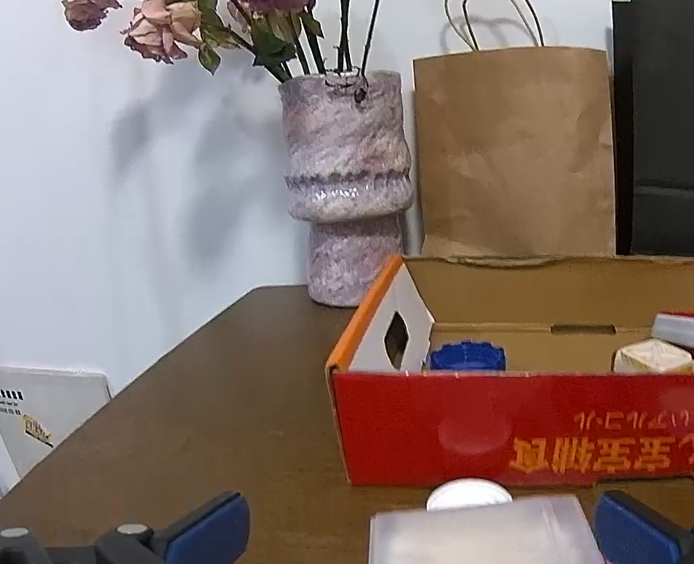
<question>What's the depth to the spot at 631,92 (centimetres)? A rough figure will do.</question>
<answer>45 cm.</answer>
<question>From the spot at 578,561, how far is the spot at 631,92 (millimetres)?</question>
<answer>456 mm.</answer>
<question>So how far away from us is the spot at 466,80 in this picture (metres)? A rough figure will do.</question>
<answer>0.53 m.</answer>
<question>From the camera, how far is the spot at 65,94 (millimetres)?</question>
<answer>731 mm.</answer>
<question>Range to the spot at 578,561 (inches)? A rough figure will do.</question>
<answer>6 in.</answer>
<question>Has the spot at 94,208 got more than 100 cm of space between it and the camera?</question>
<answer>No.</answer>
